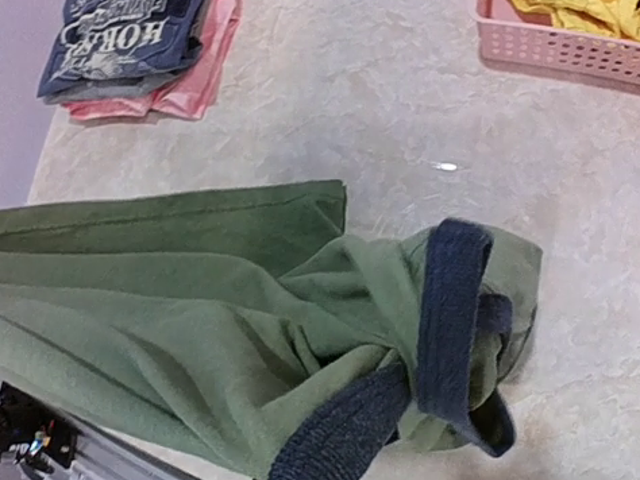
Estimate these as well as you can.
- Compute the depth of the point at (108, 22) in camera coordinates. (in millimetres) Digits only.
= 534
- the point at (535, 0) further from lens than the point at (101, 476)
(Y/N)
= N
- Please report how much more distance separates the camera from the point at (292, 22) than from the point at (602, 158). (in millimetres) Digits only.
= 159
- Range to the point at (342, 28)? (in millimetres) Digits only.
= 537
- depth from camera for the point at (168, 19)
(in millimetres) Digits only.
= 509
